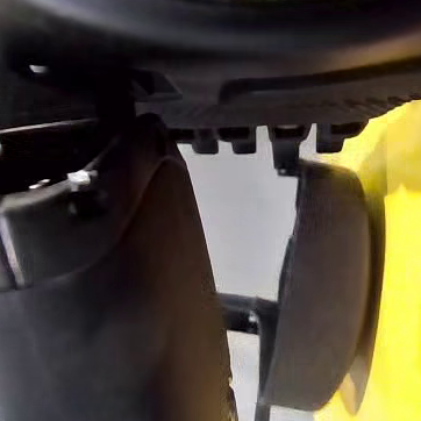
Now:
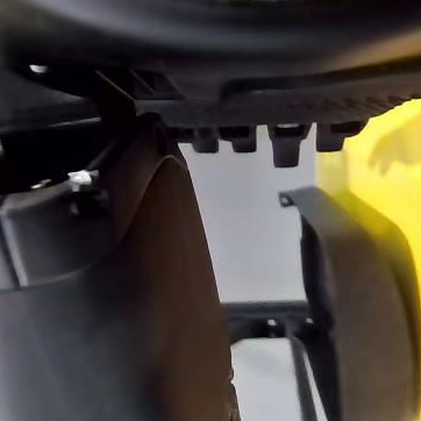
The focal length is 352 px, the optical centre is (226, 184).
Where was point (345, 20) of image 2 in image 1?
on the gripper
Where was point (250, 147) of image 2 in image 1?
on the gripper
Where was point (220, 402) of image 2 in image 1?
on the gripper
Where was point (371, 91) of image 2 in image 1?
on the gripper
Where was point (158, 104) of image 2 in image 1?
on the gripper
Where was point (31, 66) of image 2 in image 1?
on the gripper
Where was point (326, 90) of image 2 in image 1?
on the gripper
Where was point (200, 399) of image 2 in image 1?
on the gripper
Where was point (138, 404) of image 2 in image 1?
on the gripper
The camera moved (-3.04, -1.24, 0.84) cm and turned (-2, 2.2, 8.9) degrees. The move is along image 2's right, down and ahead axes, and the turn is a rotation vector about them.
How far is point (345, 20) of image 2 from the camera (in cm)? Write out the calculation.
Same point in image 1: it moves with the camera, so can't triangulate
Estimated depth: about 5.0 cm
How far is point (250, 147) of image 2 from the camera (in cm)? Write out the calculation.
Same point in image 1: it moves with the camera, so can't triangulate
Estimated depth: about 11.8 cm
